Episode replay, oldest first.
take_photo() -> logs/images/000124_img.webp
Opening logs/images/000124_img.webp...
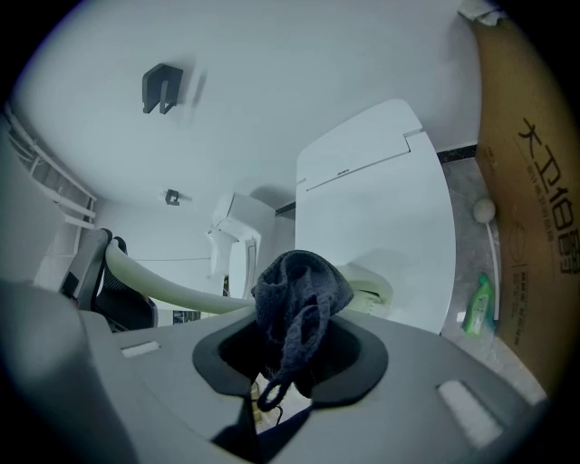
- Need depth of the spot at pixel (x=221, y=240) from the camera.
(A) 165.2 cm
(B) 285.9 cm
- A
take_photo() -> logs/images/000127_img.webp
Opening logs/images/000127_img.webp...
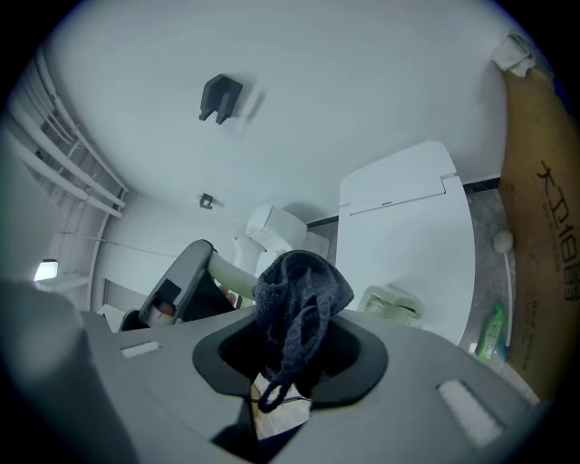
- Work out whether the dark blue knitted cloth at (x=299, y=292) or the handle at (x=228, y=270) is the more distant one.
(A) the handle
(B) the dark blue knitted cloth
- A
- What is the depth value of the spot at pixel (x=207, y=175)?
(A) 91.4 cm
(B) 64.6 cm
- A
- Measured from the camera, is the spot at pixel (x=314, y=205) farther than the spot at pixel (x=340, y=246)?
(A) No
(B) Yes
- B
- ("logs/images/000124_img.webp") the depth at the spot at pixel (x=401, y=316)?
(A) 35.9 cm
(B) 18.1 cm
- B
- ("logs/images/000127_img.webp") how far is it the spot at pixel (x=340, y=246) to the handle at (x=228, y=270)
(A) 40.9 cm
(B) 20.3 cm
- A
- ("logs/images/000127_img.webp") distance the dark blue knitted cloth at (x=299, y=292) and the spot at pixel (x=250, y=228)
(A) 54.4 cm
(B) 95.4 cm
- B
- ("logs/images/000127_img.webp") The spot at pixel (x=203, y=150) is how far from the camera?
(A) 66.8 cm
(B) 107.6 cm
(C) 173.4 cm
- A
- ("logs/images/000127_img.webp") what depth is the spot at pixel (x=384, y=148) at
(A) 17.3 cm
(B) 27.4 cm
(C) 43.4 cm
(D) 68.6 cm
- C
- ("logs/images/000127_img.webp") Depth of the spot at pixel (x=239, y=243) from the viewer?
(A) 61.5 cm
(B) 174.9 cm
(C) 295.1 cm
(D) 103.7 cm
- B
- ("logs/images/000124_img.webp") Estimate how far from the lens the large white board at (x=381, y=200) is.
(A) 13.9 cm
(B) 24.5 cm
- B
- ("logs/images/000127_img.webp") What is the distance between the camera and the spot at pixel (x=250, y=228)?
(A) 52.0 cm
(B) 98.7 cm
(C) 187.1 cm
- B
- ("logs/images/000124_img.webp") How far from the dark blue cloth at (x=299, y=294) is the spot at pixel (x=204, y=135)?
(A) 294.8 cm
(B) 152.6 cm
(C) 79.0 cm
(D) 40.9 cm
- C
